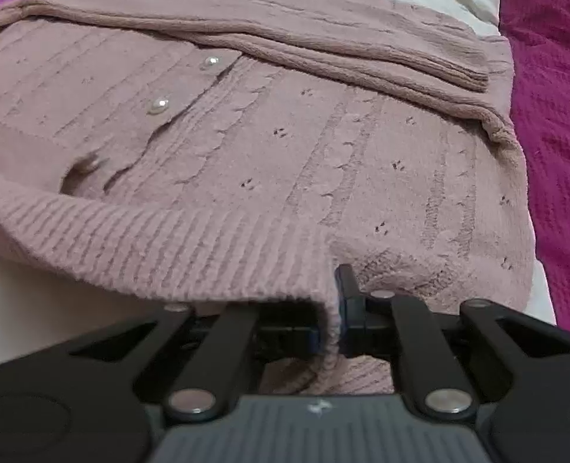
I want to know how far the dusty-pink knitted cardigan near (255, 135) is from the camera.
245 millimeters.
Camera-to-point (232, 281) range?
106 millimeters.
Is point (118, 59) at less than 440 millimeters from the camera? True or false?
True.
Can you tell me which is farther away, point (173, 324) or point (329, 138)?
Point (329, 138).
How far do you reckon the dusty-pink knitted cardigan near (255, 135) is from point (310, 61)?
93 millimeters.
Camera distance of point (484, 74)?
299 millimeters.
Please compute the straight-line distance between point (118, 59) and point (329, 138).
169 millimeters.
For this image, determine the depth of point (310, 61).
299 millimeters.
